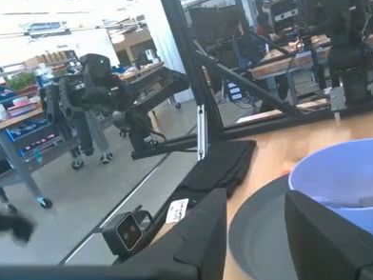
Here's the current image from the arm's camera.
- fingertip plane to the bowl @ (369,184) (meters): 0.252
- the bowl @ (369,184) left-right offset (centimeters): right by 16.4
